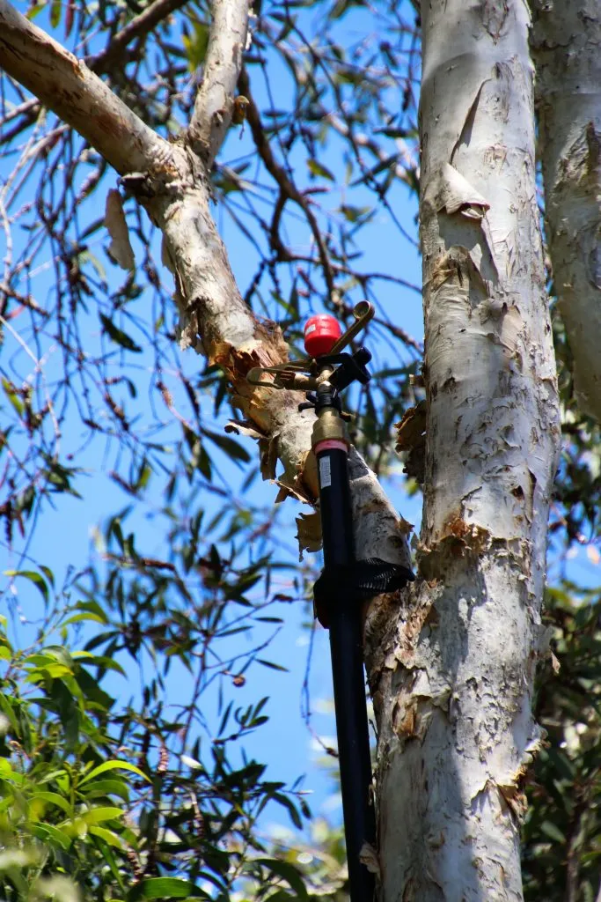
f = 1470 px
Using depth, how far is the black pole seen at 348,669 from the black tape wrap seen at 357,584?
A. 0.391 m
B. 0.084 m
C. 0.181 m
B. 0.084 m

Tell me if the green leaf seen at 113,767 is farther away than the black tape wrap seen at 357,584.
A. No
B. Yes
B. Yes

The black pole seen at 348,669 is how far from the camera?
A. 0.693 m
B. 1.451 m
B. 1.451 m

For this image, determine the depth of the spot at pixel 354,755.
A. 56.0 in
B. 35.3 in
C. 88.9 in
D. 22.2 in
A. 56.0 in

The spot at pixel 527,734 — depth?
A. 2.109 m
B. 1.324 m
B. 1.324 m

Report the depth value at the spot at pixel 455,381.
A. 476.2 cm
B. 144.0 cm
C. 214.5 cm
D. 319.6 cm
B. 144.0 cm

